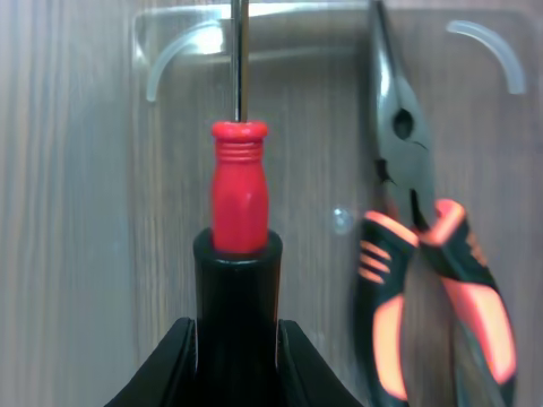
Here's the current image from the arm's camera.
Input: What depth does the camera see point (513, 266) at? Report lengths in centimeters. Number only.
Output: 15.6
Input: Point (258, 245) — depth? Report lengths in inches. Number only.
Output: 3.0
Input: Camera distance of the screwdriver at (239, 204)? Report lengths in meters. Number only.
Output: 0.073
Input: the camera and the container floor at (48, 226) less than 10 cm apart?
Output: no
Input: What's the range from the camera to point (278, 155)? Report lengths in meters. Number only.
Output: 0.144
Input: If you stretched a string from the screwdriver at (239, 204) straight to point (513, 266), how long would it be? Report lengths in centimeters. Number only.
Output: 13.4
